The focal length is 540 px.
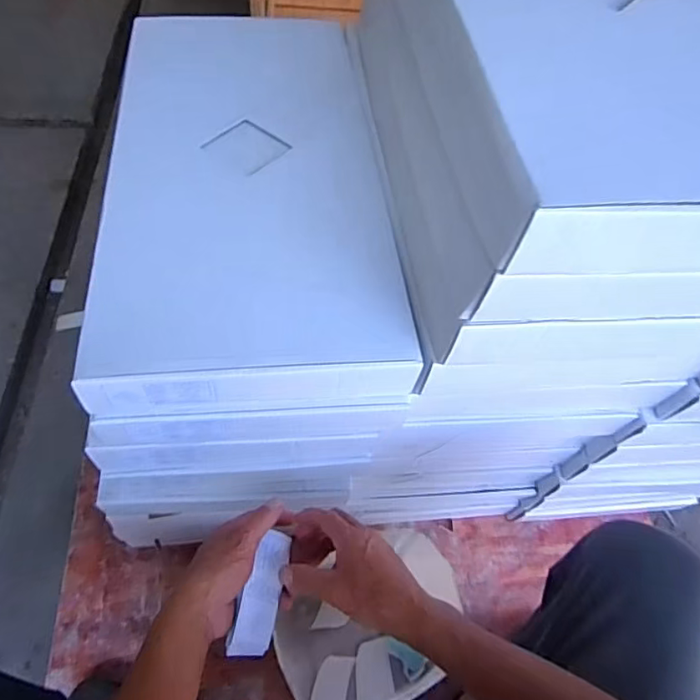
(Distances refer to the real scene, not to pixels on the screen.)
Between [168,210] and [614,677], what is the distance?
0.598 meters

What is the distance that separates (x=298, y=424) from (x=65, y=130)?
1583 millimetres

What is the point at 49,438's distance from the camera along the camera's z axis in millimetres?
1123

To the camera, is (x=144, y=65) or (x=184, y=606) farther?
(x=144, y=65)

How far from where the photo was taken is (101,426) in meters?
0.529

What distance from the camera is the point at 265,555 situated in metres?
0.514

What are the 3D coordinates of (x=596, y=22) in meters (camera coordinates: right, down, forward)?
(0.300, -0.401, 0.667)

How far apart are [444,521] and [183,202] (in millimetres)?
672

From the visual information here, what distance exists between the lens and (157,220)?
1.837 feet

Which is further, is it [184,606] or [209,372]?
[209,372]

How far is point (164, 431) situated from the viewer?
553 millimetres

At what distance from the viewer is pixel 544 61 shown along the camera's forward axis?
722 mm

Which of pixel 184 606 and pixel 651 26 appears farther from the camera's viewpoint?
pixel 651 26

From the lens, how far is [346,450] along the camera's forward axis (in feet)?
2.108

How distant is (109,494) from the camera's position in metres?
0.662

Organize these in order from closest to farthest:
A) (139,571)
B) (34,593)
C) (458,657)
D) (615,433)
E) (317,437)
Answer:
(458,657), (317,437), (615,433), (139,571), (34,593)

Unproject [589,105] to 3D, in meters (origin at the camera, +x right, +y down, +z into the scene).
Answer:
(0.308, -0.316, 0.706)

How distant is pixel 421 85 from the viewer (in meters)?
0.542

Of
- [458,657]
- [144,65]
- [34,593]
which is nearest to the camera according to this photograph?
[458,657]

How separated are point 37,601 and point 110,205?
835 mm

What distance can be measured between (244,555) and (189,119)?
520 mm

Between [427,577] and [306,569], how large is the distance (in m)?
0.333

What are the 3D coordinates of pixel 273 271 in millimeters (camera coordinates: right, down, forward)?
(-82, -84, 574)
